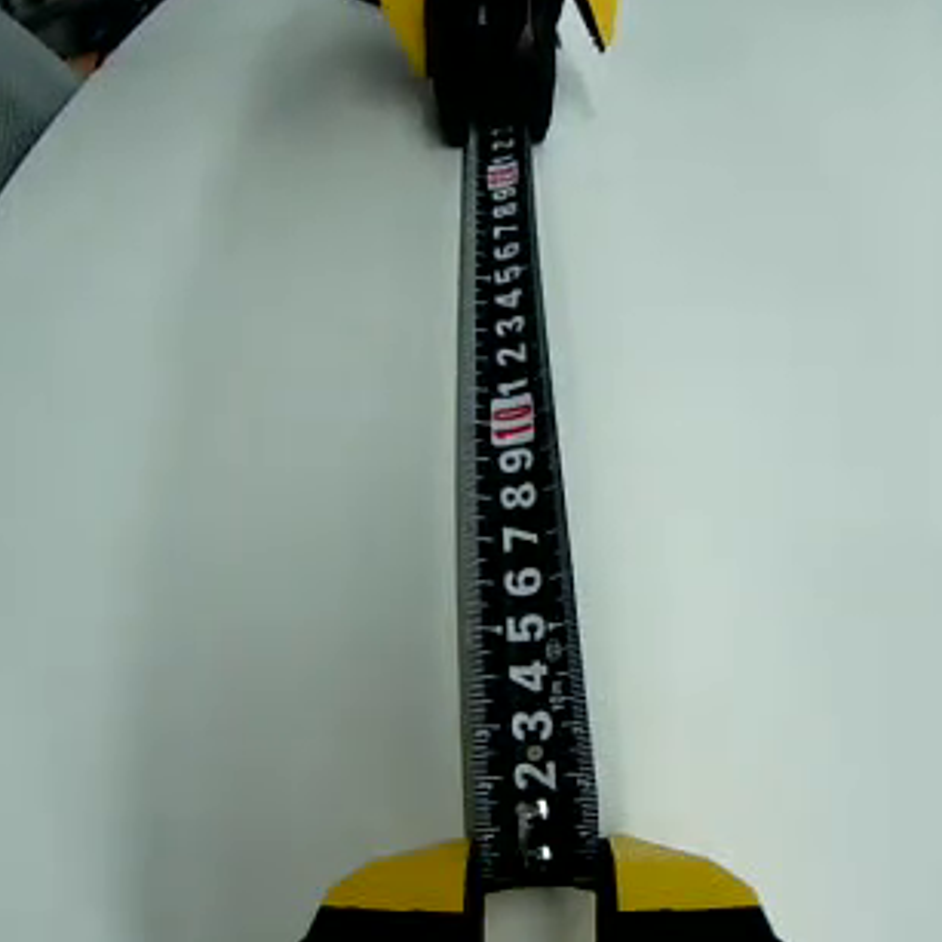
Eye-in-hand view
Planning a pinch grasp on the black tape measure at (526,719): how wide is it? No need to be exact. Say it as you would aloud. Twenty-two millimetres.
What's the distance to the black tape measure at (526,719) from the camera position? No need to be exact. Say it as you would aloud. One hundred twenty-two millimetres.
